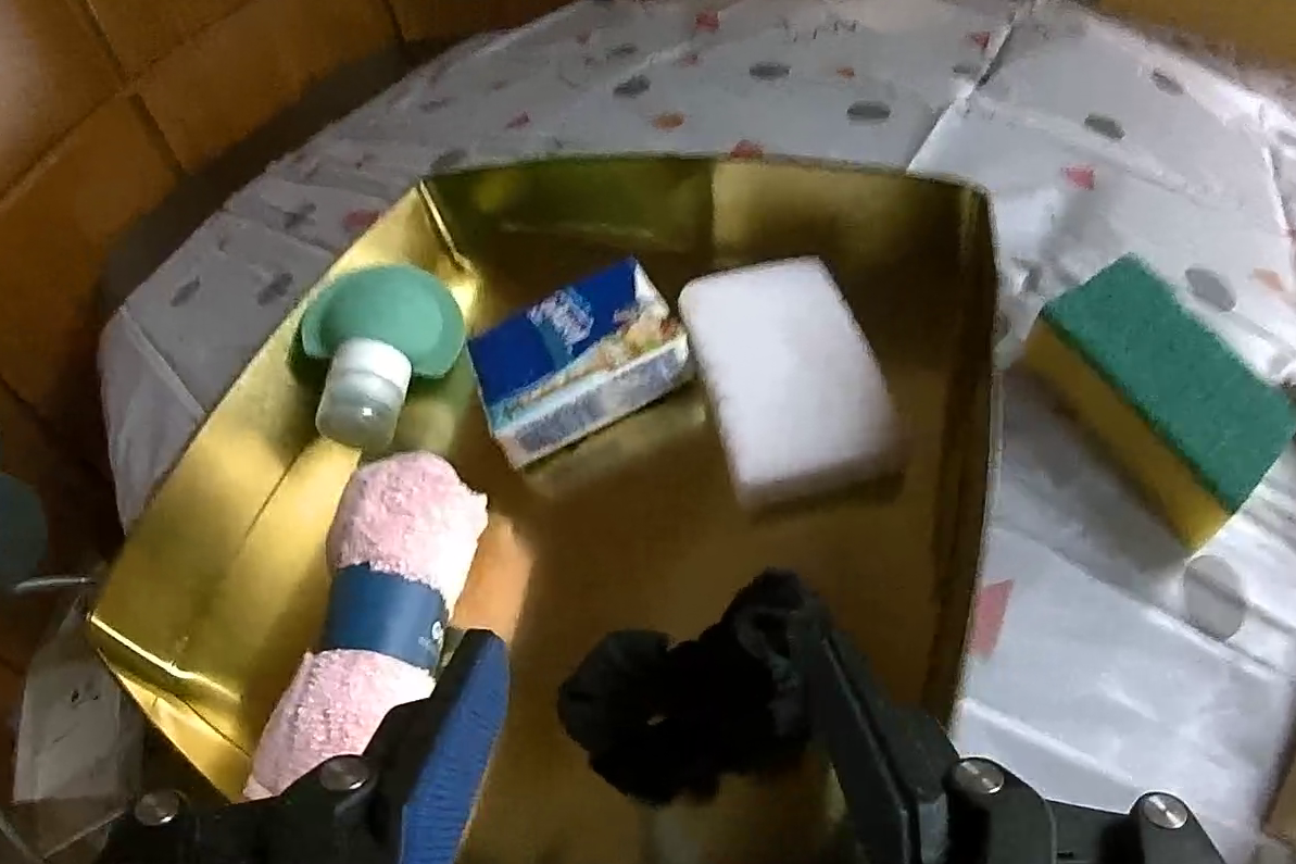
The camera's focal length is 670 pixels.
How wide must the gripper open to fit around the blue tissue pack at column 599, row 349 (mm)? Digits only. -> 74
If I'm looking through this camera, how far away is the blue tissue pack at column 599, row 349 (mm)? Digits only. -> 229
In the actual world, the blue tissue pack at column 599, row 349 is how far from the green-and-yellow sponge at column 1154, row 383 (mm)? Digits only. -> 195
